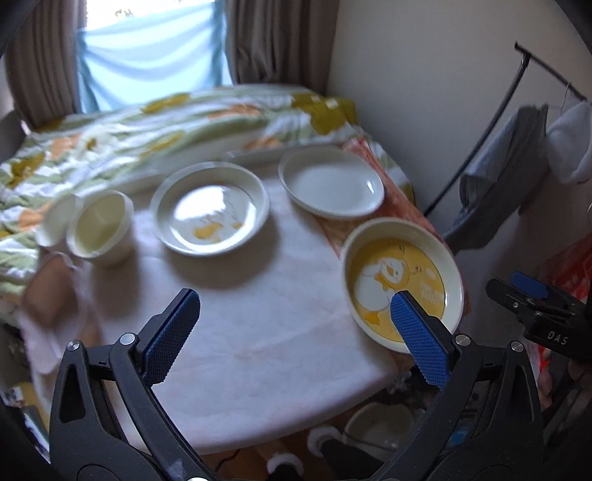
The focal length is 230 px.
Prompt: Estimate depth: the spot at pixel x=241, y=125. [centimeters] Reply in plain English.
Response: The camera is separated from the spot at pixel x=241, y=125 by 70.0 cm.

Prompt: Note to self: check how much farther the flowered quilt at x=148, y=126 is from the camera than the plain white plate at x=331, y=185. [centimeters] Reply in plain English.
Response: The difference in camera distance, the flowered quilt at x=148, y=126 minus the plain white plate at x=331, y=185, is 36.4 cm.

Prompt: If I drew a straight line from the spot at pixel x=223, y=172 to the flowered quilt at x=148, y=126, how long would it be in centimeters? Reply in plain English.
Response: Between the spot at pixel x=223, y=172 and the flowered quilt at x=148, y=126, the distance is 74.7 cm.

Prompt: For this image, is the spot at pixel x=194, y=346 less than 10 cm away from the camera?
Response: nope

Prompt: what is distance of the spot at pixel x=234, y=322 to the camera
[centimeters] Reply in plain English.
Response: From the lens, the spot at pixel x=234, y=322 is about 23.8 cm away.

